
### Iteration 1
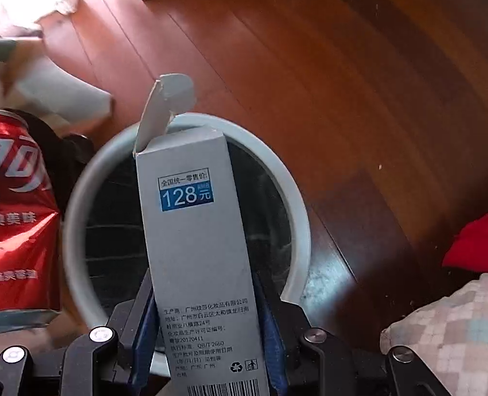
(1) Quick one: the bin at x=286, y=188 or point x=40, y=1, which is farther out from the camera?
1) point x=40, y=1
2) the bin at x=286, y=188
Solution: 1) point x=40, y=1
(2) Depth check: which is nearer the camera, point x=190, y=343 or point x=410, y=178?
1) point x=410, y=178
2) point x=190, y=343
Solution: 2) point x=190, y=343
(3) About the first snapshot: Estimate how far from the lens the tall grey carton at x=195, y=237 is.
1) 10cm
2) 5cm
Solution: 1) 10cm

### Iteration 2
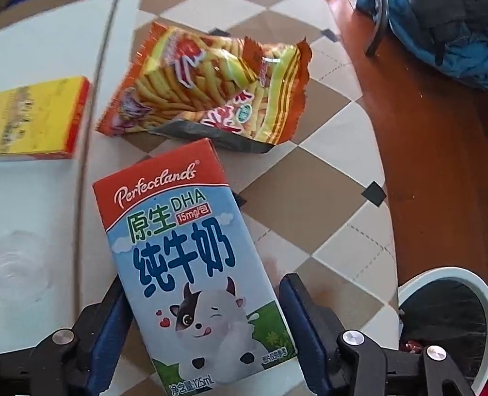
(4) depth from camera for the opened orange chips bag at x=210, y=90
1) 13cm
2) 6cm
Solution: 1) 13cm

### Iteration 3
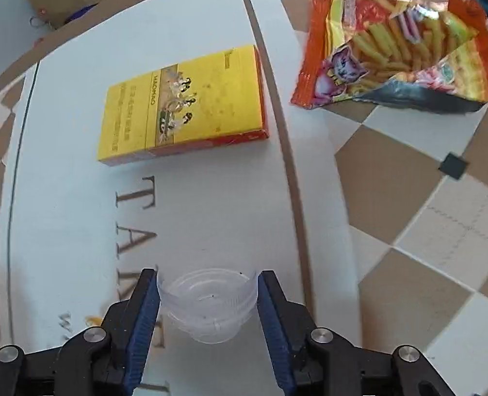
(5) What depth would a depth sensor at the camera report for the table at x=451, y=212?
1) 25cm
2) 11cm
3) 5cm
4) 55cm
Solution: 2) 11cm

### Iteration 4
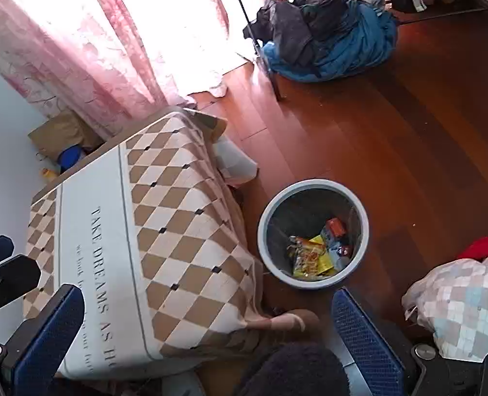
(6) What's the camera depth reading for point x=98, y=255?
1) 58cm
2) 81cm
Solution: 1) 58cm
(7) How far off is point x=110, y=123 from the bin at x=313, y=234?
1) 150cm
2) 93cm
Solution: 2) 93cm
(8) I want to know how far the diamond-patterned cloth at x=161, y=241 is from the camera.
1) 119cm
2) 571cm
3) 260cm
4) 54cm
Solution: 4) 54cm
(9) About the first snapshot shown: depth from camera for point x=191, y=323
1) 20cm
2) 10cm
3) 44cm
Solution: 2) 10cm
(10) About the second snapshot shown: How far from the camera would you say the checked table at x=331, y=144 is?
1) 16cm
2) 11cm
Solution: 1) 16cm
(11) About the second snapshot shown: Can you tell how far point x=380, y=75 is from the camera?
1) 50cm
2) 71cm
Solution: 2) 71cm
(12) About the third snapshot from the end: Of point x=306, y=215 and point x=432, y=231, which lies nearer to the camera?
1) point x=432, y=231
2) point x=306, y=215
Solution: 2) point x=306, y=215
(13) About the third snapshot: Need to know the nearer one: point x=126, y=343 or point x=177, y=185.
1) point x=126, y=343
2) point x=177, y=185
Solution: 1) point x=126, y=343
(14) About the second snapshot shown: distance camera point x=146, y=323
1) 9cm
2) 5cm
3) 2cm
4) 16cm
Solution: 1) 9cm
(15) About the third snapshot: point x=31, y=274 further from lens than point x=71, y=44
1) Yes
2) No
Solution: 2) No
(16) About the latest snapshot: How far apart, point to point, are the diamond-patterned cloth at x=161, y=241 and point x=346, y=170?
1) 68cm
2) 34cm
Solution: 1) 68cm
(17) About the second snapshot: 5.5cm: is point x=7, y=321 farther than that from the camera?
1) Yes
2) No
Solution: 1) Yes
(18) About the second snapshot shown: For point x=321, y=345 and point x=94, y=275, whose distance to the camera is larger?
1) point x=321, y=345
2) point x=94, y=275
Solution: 2) point x=94, y=275
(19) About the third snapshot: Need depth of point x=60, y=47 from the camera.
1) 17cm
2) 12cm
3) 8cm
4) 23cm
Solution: 4) 23cm
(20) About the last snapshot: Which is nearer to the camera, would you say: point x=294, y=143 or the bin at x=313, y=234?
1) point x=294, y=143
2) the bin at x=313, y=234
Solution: 2) the bin at x=313, y=234
